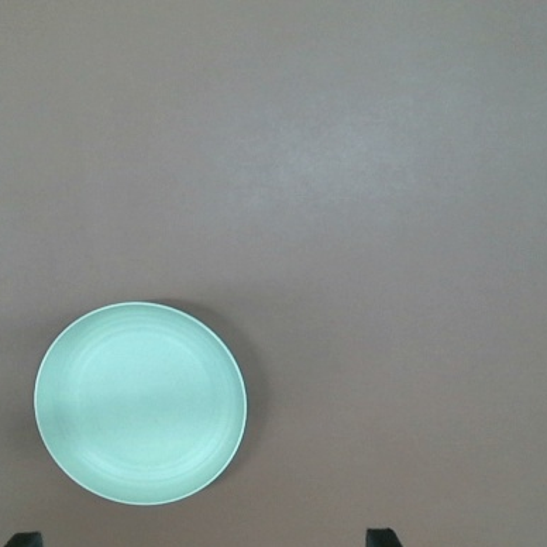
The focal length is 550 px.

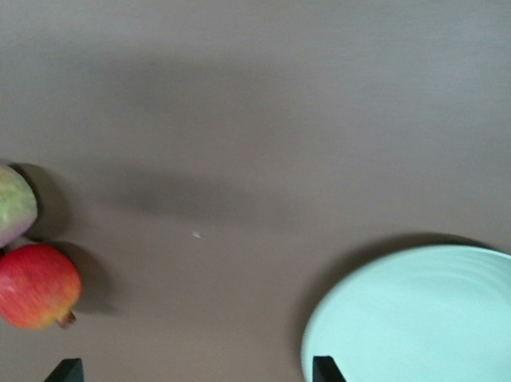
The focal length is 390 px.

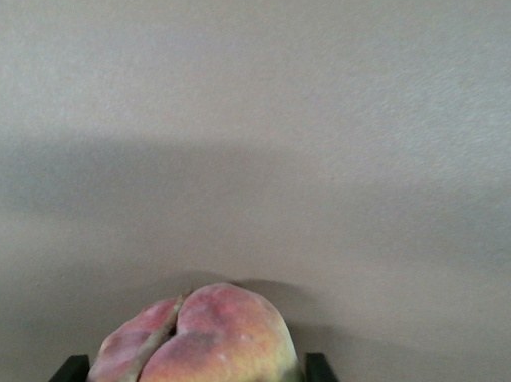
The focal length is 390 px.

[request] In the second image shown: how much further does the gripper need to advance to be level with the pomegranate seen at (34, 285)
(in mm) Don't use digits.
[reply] One hundred seventy-eight millimetres
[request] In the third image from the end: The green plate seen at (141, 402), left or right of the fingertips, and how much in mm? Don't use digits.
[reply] Ninety-four millimetres to the left
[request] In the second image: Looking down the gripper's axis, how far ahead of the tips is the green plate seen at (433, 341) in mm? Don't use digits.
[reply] One hundred seventy-eight millimetres
